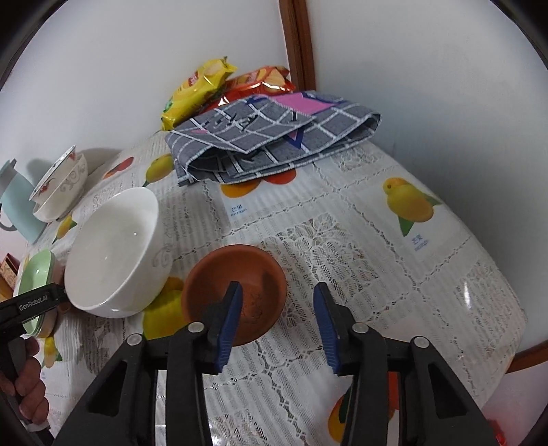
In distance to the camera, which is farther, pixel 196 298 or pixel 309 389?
pixel 196 298

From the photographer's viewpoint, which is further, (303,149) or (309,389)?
(303,149)

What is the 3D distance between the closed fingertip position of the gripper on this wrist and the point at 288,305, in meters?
0.022

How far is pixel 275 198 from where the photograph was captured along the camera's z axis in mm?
208

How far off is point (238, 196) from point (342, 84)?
1.307ft

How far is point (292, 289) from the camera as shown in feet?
0.497

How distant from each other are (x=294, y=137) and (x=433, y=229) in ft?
0.609

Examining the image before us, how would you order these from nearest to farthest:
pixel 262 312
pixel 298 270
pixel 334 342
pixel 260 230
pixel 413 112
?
pixel 334 342 < pixel 262 312 < pixel 298 270 < pixel 260 230 < pixel 413 112

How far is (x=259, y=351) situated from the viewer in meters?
0.128

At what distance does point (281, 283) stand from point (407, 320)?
0.094m

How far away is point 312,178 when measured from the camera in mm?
218

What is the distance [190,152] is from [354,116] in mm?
195

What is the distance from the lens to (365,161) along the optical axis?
0.741 ft

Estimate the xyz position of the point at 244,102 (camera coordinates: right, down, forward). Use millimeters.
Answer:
(-53, -200, 275)

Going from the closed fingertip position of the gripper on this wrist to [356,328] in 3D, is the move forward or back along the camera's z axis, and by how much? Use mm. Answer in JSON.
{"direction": "back", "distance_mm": 55}

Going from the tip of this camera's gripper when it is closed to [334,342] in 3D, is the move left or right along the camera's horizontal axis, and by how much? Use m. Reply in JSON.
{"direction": "right", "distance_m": 0.020}

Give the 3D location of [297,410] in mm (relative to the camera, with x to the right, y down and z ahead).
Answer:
(12, 113, 100)

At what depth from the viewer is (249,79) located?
13.24 inches

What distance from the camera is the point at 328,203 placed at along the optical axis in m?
0.194

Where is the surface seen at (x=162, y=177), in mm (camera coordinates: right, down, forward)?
(-174, -85, 274)

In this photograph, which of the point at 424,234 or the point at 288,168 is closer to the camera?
the point at 424,234

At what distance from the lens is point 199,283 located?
0.459ft

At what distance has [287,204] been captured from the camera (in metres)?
0.201

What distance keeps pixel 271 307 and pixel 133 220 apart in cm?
16.0

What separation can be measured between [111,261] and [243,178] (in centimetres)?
16.8

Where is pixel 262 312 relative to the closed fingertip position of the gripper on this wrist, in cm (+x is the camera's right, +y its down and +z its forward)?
(-1.2, 1.5, 0.5)

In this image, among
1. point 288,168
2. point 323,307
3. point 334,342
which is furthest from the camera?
point 288,168
